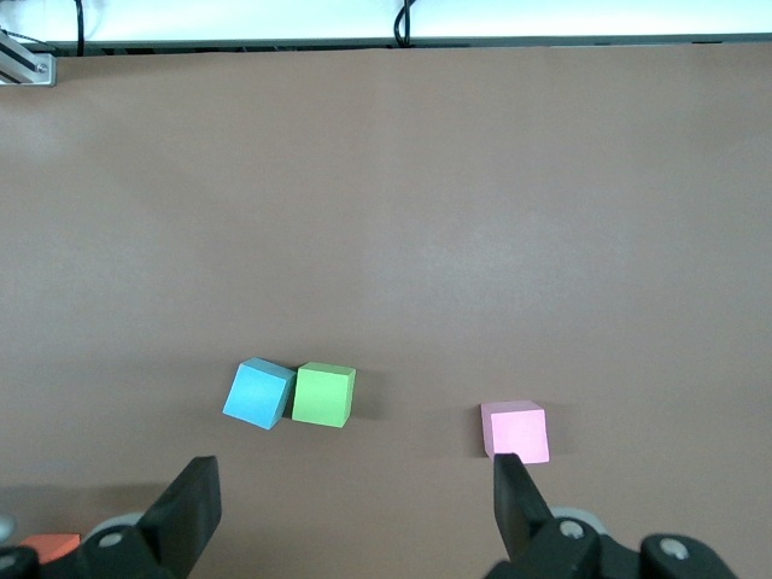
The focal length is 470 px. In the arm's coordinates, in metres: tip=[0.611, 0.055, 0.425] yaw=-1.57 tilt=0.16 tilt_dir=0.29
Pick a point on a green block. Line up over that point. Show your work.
Green block: pixel (322, 385)
Where the gripper would land: (393, 350)
Offset right in the picture: about -0.079 m
Offset up in the picture: about -0.033 m
Picture right, in the arm's axes = (cos(yaw), sin(yaw)) = (cos(-1.57), sin(-1.57)) = (0.001, -1.000)
Picture up, in the arm's axes = (-sin(yaw), cos(yaw)) = (1.000, 0.001)
Move = offset right * picture right + offset up * picture up = -0.079 * (0.001, -1.000) + (-0.033) * (1.000, 0.001) = (-0.033, 0.079) m
Target = tip + move = (0.611, 0.055) + (-0.033, 0.079) = (0.578, 0.134) m
Distance to move = sqrt((-0.033)^2 + 0.079^2) = 0.086 m
Lined up to begin with (within 0.02 m)? 0.086 >= 0.02, so no
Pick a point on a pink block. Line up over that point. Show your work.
Pink block: pixel (513, 425)
Where the gripper would land: (393, 350)
Offset right in the picture: about 0.137 m
Offset up in the picture: about -0.082 m
Picture right, in the arm's axes = (cos(yaw), sin(yaw)) = (cos(-1.57), sin(-1.57)) = (0.001, -1.000)
Picture up, in the arm's axes = (-sin(yaw), cos(yaw)) = (1.000, 0.001)
Move = offset right * picture right + offset up * picture up = 0.137 * (0.001, -1.000) + (-0.082) * (1.000, 0.001) = (-0.082, -0.137) m
Target = tip + move = (0.611, 0.055) + (-0.082, -0.137) = (0.529, -0.082) m
Distance to move = sqrt((-0.082)^2 + (-0.137)^2) = 0.160 m
Lined up to begin with (within 0.02 m)? 0.160 >= 0.02, so no
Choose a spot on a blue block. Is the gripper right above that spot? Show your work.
Blue block: pixel (261, 386)
Where the gripper would land: (393, 350)
Offset right in the picture: about -0.151 m
Offset up in the picture: about -0.034 m
Picture right, in the arm's axes = (cos(yaw), sin(yaw)) = (cos(-1.57), sin(-1.57)) = (0.001, -1.000)
Picture up, in the arm's axes = (-sin(yaw), cos(yaw)) = (1.000, 0.001)
Move = offset right * picture right + offset up * picture up = -0.151 * (0.001, -1.000) + (-0.034) * (1.000, 0.001) = (-0.034, 0.151) m
Target = tip + move = (0.611, 0.055) + (-0.034, 0.151) = (0.577, 0.206) m
Distance to move = sqrt((-0.034)^2 + 0.151^2) = 0.155 m
Lined up (within 0.02 m)? 0.155 >= 0.02, so no
